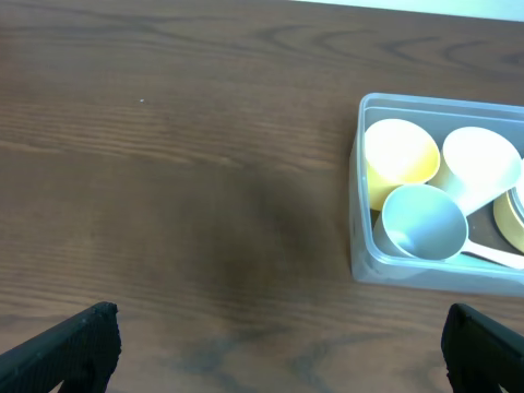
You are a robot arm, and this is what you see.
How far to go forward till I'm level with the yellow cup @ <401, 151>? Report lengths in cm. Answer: 27.6 cm.
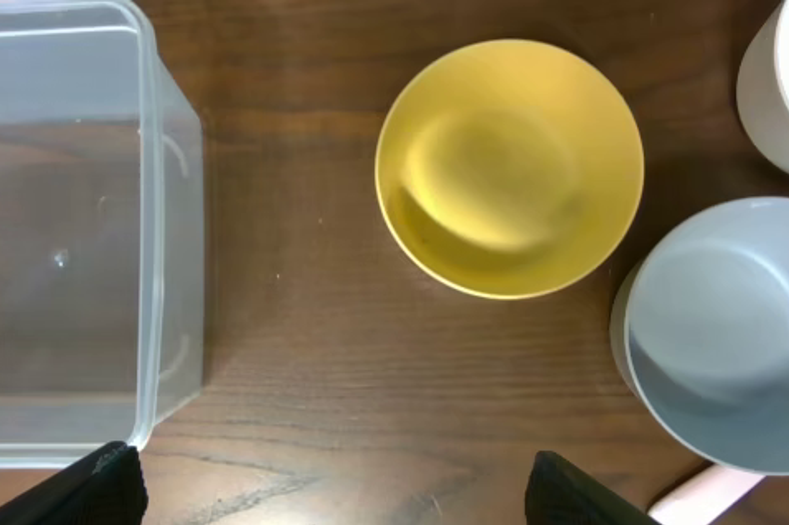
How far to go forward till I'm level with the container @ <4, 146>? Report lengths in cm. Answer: 24.8 cm.
